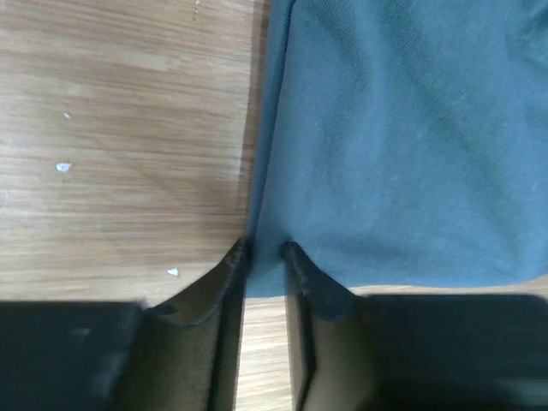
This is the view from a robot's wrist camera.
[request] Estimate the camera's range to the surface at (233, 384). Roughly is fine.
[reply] 10cm
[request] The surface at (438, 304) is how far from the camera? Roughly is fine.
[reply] 3cm
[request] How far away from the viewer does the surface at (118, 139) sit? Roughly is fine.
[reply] 12cm
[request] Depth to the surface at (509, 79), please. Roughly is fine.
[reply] 15cm
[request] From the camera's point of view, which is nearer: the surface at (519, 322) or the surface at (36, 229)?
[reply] The surface at (519, 322)
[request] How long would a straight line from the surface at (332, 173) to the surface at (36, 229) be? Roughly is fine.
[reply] 12cm
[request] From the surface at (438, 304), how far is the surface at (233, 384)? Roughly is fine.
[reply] 8cm
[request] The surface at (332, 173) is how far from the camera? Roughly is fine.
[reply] 15cm
